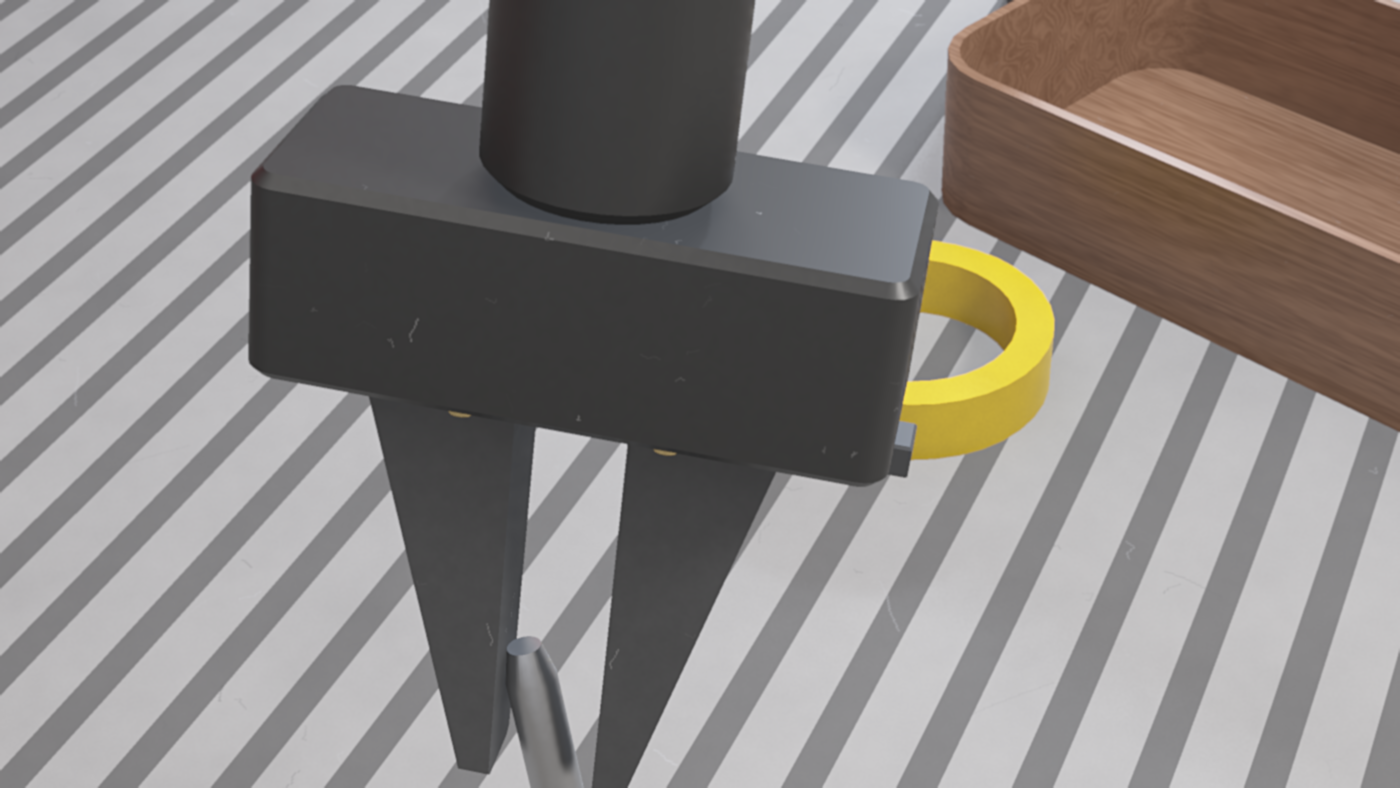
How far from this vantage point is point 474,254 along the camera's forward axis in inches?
13.98

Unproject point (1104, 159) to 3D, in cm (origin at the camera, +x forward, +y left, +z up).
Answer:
(84.0, -14.7, 8.5)

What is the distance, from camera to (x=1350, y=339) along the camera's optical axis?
794 millimetres

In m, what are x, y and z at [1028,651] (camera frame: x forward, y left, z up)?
(0.714, -0.102, -0.080)

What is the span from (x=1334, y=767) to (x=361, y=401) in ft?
1.175

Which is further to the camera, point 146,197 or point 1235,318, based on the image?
point 146,197

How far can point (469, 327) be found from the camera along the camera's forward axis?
361 millimetres

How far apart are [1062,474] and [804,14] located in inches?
13.58

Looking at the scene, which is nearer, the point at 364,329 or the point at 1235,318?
the point at 364,329

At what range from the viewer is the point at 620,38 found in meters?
0.336

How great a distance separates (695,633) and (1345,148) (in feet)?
2.043

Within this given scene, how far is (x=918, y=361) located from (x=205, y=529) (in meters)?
0.259

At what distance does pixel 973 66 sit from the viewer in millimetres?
911

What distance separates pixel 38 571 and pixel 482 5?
0.410 metres

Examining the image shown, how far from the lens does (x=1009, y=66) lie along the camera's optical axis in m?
0.930

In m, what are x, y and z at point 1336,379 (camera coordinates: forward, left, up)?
(0.807, -0.223, 0.005)

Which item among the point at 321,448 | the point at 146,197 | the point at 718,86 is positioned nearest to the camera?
the point at 718,86

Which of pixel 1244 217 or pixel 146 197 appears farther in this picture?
pixel 146 197

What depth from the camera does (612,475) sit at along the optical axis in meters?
0.788

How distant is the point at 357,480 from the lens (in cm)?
78.9

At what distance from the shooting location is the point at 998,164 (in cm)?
88.1

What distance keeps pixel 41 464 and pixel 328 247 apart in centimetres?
47.5

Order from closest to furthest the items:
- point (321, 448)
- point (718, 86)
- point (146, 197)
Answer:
point (718, 86)
point (321, 448)
point (146, 197)
